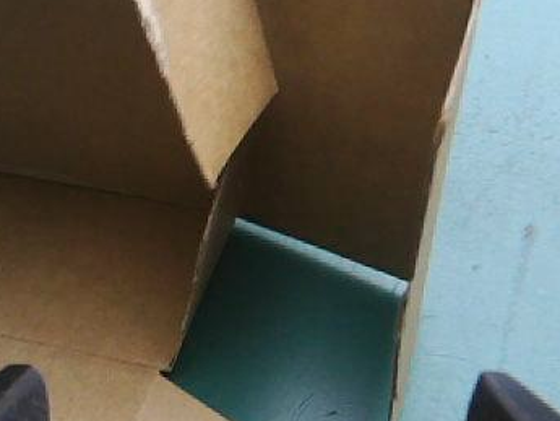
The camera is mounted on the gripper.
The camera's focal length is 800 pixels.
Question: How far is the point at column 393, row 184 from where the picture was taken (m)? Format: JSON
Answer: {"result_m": 0.343}

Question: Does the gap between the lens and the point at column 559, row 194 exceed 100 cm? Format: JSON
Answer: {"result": false}

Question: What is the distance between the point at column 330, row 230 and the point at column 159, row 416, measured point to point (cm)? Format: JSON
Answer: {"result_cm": 11.7}

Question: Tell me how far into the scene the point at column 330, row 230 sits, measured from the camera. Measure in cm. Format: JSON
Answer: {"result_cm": 38.4}

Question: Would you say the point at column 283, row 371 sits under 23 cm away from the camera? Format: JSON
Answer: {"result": false}

